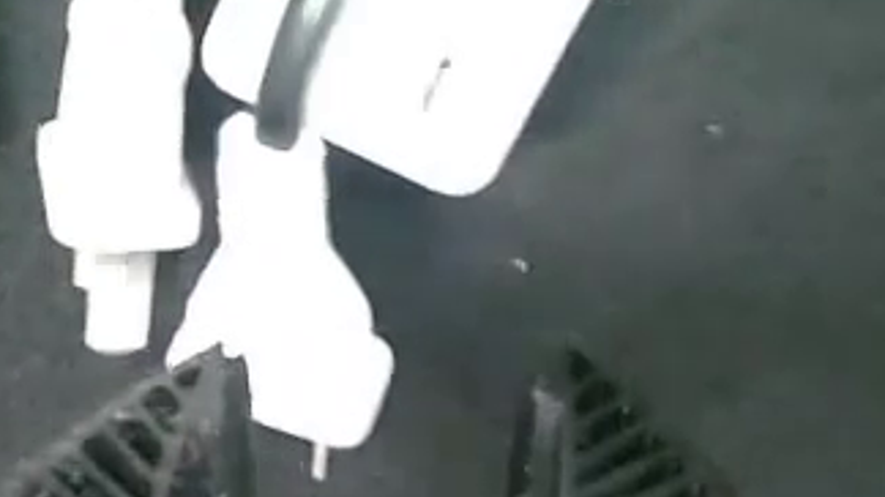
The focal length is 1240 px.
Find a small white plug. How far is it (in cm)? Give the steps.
Pixel: (277, 299)
Edge pixels: (265, 424), (326, 172)
Size in the image = √((326 − 265)² + (424 − 172)²) = 259 px
Actual size ≈ 2.8 cm
Depth = focal length × actual size ÷ size in the image = 1240 × 2.8 ÷ 259 = 13.4 cm
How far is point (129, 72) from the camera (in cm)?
11.9
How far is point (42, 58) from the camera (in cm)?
13.7
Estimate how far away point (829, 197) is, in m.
0.142
